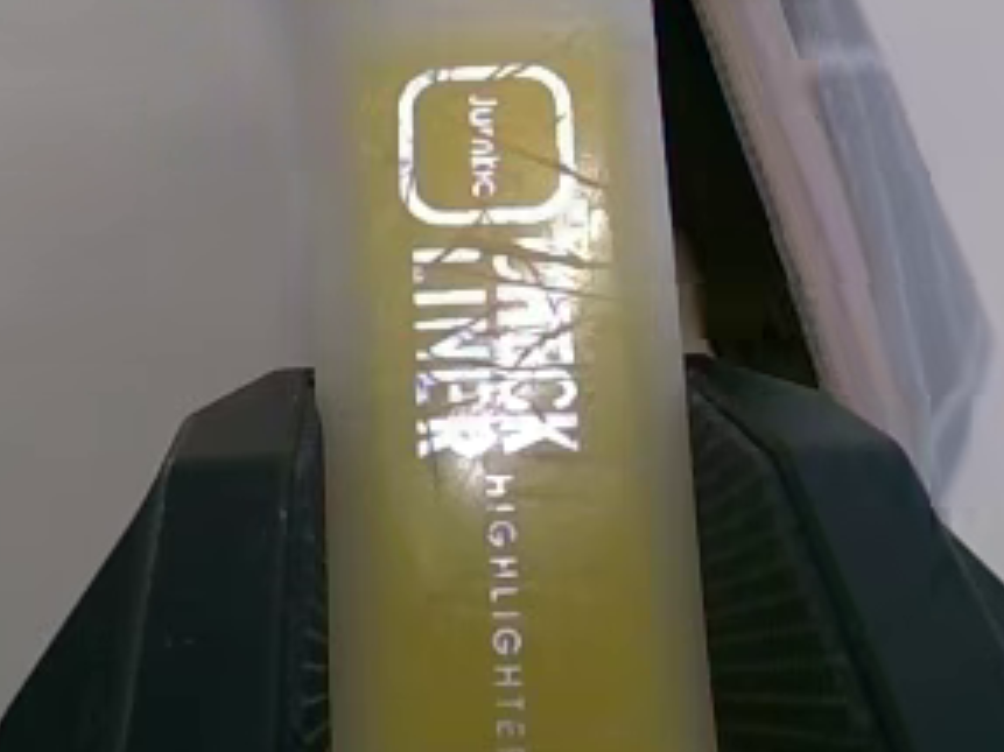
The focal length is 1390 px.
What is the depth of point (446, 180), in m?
0.09
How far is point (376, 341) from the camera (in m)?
0.09
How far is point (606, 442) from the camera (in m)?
0.09
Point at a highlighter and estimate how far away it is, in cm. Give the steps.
Position in the image: (512, 410)
Edges: (315, 374), (679, 362)
Span in pixels = sqrt((679 - 315)^2 + (374 - 362)^2) = 364 px
Real span: about 2.3 cm
Distance from the camera = focal length * real span / span in pixels = 1390 * 2.3 / 364 = 8.8 cm
